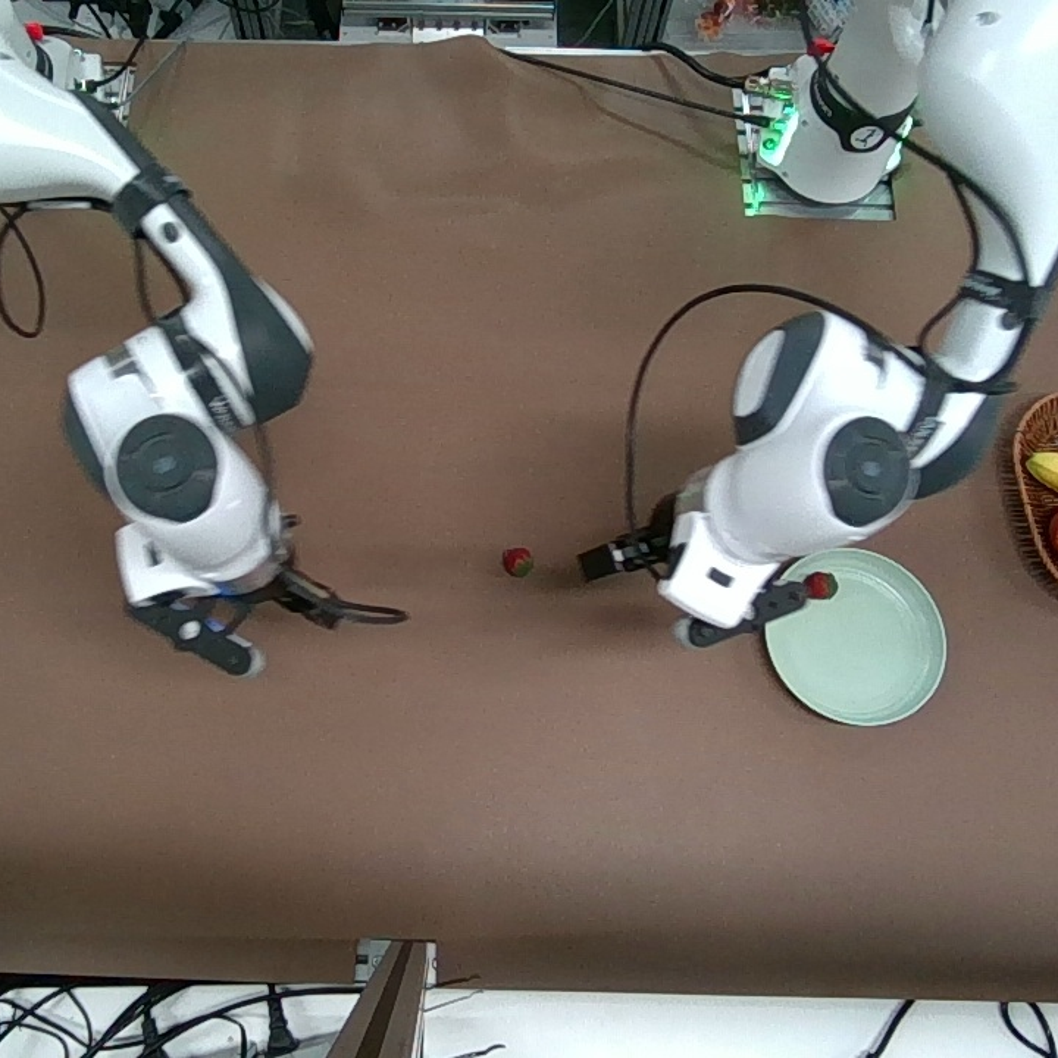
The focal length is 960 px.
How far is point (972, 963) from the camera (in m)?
0.963
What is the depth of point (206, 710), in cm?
104.2
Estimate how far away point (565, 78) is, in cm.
129.9
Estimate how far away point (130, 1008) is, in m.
0.939
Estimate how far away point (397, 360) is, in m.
1.181
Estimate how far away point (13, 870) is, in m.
0.990
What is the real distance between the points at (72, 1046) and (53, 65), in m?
1.117
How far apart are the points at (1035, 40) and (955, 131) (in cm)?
6.4
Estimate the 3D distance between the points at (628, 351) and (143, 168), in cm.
69.1
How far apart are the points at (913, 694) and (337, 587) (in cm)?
64.0
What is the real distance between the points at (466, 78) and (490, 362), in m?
0.418
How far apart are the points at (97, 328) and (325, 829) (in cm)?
66.8
